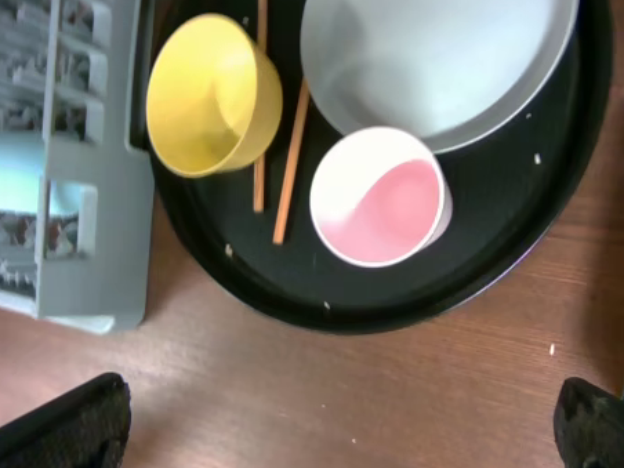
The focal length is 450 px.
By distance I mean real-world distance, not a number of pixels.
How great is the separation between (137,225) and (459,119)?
0.983 ft

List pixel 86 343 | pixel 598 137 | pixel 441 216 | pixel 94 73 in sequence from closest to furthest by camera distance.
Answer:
pixel 441 216, pixel 598 137, pixel 94 73, pixel 86 343

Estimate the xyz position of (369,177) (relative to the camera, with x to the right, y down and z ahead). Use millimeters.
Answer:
(35, -35, 273)

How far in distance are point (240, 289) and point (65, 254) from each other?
0.476 ft

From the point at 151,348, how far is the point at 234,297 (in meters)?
0.13

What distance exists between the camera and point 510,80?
288 millimetres

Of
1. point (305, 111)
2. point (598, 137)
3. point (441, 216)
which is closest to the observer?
point (441, 216)

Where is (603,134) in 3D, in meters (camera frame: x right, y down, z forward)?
(0.182, -0.062, 0.268)

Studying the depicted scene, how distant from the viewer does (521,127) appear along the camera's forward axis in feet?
0.94

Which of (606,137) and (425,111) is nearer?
(606,137)

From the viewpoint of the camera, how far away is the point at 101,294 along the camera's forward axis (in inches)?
15.79

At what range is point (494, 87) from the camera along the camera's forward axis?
0.29 meters

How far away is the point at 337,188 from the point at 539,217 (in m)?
0.13

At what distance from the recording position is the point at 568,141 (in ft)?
0.89

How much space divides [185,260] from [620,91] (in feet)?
1.19

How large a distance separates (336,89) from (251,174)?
0.331 ft

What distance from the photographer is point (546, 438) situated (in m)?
0.28

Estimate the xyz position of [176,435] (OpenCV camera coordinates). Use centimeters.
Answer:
(-12.6, 18.8, 42.4)

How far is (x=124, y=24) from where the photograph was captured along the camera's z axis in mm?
394

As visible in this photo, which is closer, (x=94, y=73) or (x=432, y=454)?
(x=432, y=454)

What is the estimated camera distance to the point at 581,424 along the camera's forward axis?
0.266ft

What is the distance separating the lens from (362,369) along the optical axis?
340mm

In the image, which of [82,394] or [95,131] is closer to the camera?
[82,394]
